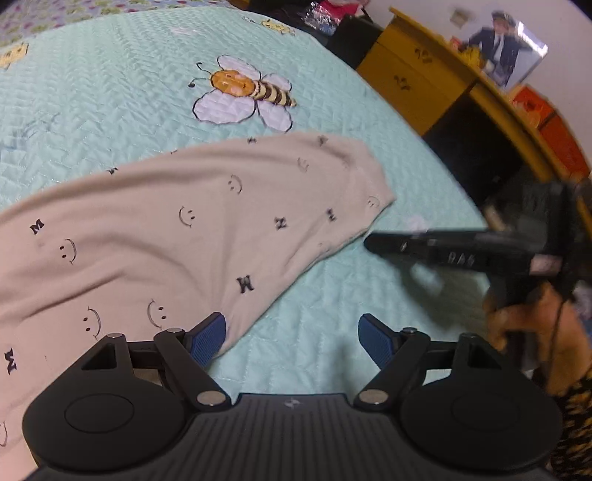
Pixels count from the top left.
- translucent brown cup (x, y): can't see any translucent brown cup
- desk in view: yes
- the stitched bee z-depth: 0.272 m
- garment position in the image: <178, 229>
